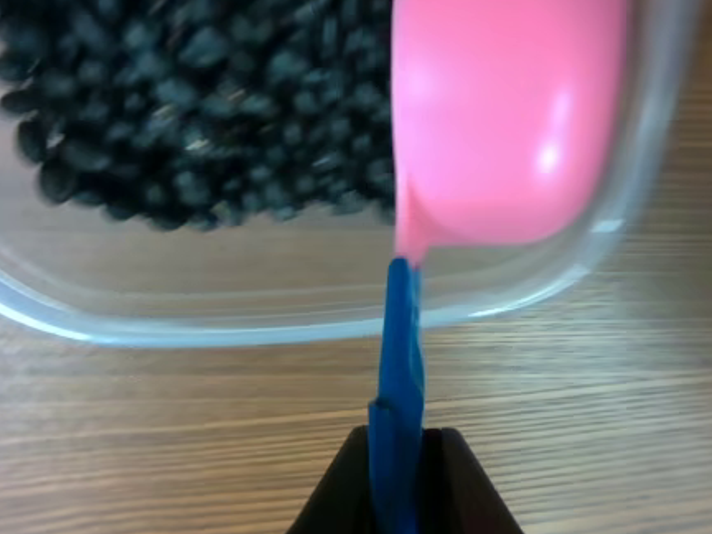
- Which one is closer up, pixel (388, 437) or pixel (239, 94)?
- pixel (388, 437)
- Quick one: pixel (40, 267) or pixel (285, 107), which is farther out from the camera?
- pixel (40, 267)
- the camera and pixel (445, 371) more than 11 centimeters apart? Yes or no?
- yes
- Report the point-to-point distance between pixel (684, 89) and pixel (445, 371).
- approx. 15.1 centimeters
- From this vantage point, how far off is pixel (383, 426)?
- approx. 7.6 centimeters
